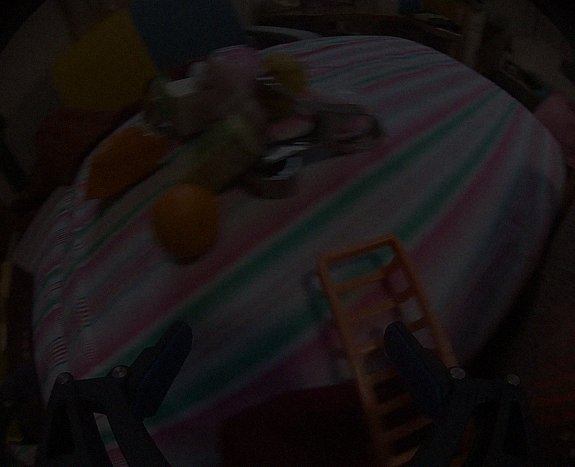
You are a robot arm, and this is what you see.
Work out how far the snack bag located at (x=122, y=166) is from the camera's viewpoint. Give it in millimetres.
193 millimeters
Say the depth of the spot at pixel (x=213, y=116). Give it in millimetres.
164 millimeters
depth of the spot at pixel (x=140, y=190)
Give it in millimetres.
214 millimeters
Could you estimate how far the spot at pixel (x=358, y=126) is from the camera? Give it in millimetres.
176 millimeters
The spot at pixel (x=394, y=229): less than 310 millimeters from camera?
yes
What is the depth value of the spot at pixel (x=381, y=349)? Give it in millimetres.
113 millimeters
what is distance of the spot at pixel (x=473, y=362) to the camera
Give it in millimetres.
94 millimeters
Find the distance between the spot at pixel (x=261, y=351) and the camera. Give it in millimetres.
121 millimeters
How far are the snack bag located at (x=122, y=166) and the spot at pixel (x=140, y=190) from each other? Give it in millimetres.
35 millimeters
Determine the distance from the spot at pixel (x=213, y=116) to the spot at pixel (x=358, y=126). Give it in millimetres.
118 millimeters
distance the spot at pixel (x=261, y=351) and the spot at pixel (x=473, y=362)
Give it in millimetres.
136 millimeters
